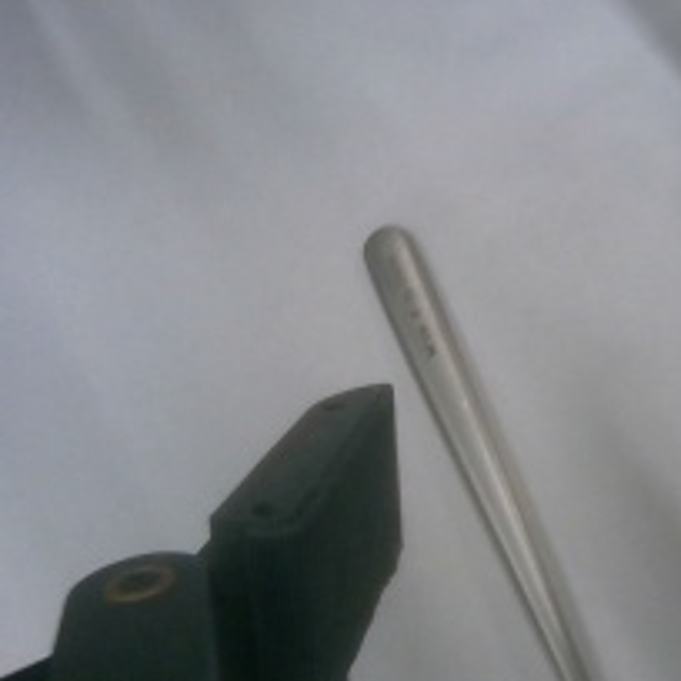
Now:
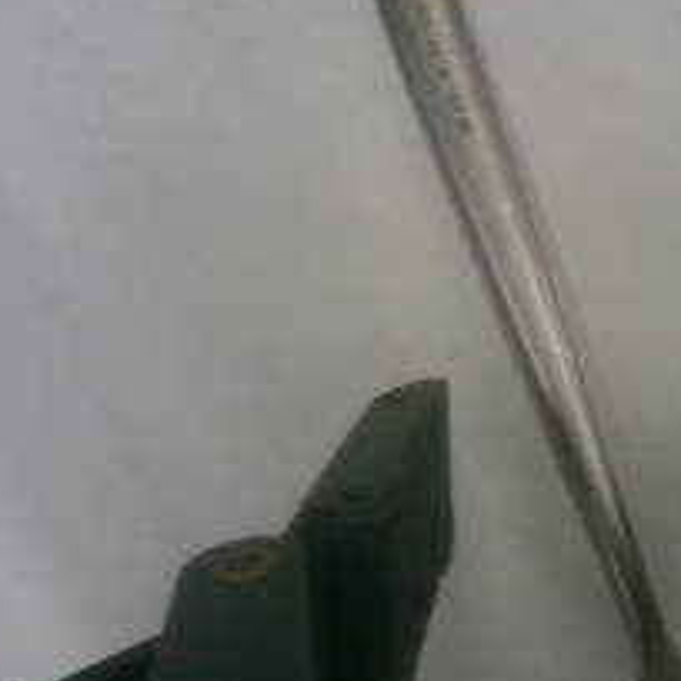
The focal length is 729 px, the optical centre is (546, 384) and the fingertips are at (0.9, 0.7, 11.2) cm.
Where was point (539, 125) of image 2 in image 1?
[486, 343]
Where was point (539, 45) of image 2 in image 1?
[482, 288]
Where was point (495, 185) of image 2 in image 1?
[456, 388]
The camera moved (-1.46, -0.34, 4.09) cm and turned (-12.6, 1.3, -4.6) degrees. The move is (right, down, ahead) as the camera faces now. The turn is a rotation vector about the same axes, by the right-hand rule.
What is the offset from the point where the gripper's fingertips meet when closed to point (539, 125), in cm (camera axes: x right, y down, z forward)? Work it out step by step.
Match in image 1: (486, 343)
Lens distortion: small
With the camera's turn undone = (486, 343) rotated by (12.6, -1.3, 4.6) degrees = (477, 172)
Disparity in x = 477 - 539 = -62 px
Pixels from centre = 477 - 546 = -69 px
Depth = (focal length * move right - pixels from centre * move ahead) / disparity = (729 * (-1.46) - (-69) * 4.09) / (-62) = (-1064.34 - (-282.21)) / (-62) = -782.13 / (-62) = 12.6 cm
Right of the camera = (x - centre x) * depth / focal length = (539 - 546) * 12.6 / 729 = -0.1 cm
Down from the camera = (y - centre y) * depth / focal length = (125 - 384) * 12.6 / 729 = -4.5 cm
Offset = (right, down, depth) - fingertips = (-0.1, -4.5, 12.6) - (0.9, 0.7, 11.2) = (-1.0, -5.2, 1.4) cm
Is that point where the fingertips would close? no
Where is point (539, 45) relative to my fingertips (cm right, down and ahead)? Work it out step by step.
Match in image 1: (482, 288)
Lens distortion: small
With the camera's turn undone = (482, 288) rotated by (12.6, -1.3, 4.6) degrees = (476, 111)
Disparity in y = 111 - 45 = 66 px
Pixels from centre = 111 - 384 = -273 px
Depth = (focal length * move down - pixels from centre * move ahead) / disparity = (729 * (-0.34) - (-273) * 4.09) / 66 = (-247.86 - (-1116.57)) / 66 = 868.71 / 66 = 13.2 cm
Right of the camera = (x - centre x) * depth / focal length = (539 - 546) * 13.2 / 729 = -0.1 cm
Down from the camera = (y - centre y) * depth / focal length = (45 - 384) * 13.2 / 729 = -6.1 cm
Offset = (right, down, depth) - fingertips = (-0.1, -6.1, 13.2) - (0.9, 0.7, 11.2) = (-1.0, -6.8, 2.0) cm
Is that point where the fingertips would close? no
